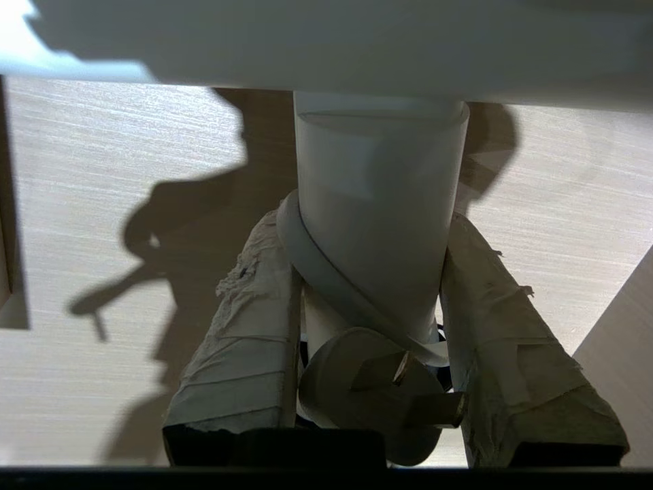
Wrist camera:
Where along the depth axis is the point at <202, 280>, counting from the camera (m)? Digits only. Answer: 0.16
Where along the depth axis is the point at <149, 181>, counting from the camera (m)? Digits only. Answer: 0.14
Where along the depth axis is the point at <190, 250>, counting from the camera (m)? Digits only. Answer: 0.15
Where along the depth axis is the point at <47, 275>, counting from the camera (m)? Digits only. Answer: 0.14
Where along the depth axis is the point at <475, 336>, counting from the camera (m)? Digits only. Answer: 0.09
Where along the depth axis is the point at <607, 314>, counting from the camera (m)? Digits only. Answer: 0.18
